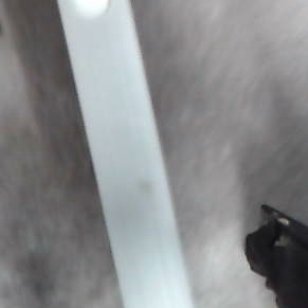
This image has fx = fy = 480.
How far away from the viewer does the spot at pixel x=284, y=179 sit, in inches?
about 5.9 in

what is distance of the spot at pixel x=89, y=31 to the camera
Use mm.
about 124 mm

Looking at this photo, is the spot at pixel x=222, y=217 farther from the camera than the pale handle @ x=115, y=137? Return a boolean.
true

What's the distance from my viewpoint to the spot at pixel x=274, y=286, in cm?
about 13.0 cm

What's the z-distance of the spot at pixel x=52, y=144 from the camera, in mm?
about 140 mm

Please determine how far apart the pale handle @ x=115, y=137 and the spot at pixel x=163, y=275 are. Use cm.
about 4.4 cm

